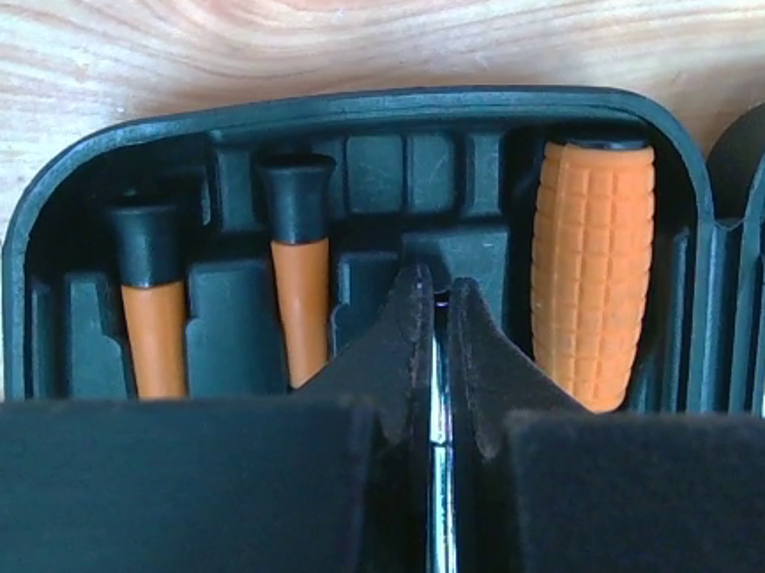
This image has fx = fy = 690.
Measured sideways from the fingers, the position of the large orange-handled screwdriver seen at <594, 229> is 1.2 inches right.
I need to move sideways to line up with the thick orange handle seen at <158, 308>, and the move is 2.1 inches left.
